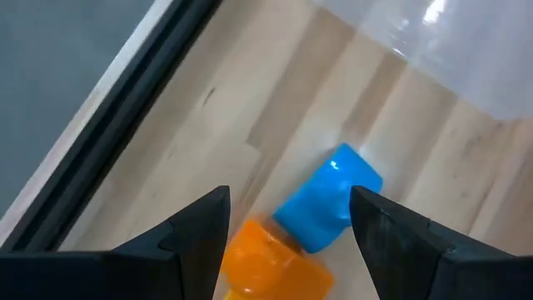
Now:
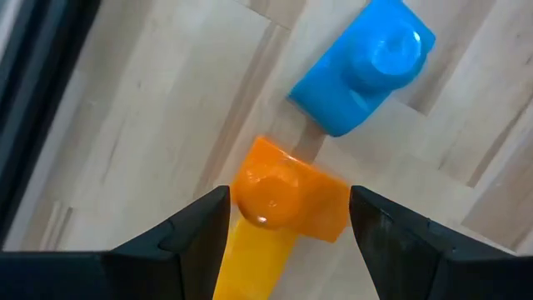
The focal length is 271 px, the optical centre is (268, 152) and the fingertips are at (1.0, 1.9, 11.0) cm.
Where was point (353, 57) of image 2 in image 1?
[320, 195]
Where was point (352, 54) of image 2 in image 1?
[320, 192]
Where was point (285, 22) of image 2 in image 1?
[273, 154]
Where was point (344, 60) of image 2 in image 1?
[313, 198]
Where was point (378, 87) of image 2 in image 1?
[336, 223]
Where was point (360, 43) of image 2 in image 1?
[327, 185]
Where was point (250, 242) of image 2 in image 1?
out of view
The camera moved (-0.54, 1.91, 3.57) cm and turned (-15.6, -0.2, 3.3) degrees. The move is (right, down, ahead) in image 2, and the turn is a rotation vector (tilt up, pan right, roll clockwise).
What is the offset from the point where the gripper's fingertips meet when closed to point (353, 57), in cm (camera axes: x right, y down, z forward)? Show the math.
Same point in image 1: (320, 195)
Lens distortion: small
Corrected for the turn = (320, 195) rotated by (15.6, 0.2, -3.3) degrees = (321, 118)
Disparity in y = 118 − 57 = 61 px
Pixels from centre = 118 − 152 = -34 px
Depth = (focal length × move down − pixels from centre × move ahead) / disparity = (271 × 1.91 − (-34) × 3.57) / 61 = (517.61 − (-121.38)) / 61 = 638.99 / 61 = 10.5 cm
Right of the camera = (x − centre x) × depth / focal length = (353 − 268) × 10.5 / 271 = 3.3 cm
Down from the camera = (y − centre y) × depth / focal length = (57 − 152) × 10.5 / 271 = -3.7 cm
Offset = (right, down, depth) − fingertips = (3.3, -3.7, 10.5) − (1.0, 1.9, 11.0) = (2.3, -5.6, -0.5) cm
Between the fingers? no
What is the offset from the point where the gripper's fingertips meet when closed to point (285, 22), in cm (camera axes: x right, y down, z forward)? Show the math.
Same point in image 1: (273, 154)
Lens distortion: small
Corrected for the turn = (273, 154) rotated by (15.6, 0.2, -3.3) degrees = (272, 78)
Disparity in y = 78 − 22 = 56 px
Pixels from centre = 78 − 152 = -74 px
Depth = (focal length × move down − pixels from centre × move ahead) / disparity = (271 × 1.91 − (-74) × 3.57) / 56 = (517.61 − (-264.18)) / 56 = 781.79 / 56 = 14.0 cm
Right of the camera = (x − centre x) × depth / focal length = (285 − 268) × 14.0 / 271 = 0.9 cm
Down from the camera = (y − centre y) × depth / focal length = (22 − 152) × 14.0 / 271 = -6.7 cm
Offset = (right, down, depth) − fingertips = (0.9, -6.7, 14.0) − (1.0, 1.9, 11.0) = (-0.1, -8.6, 3.0) cm
Between the fingers? no
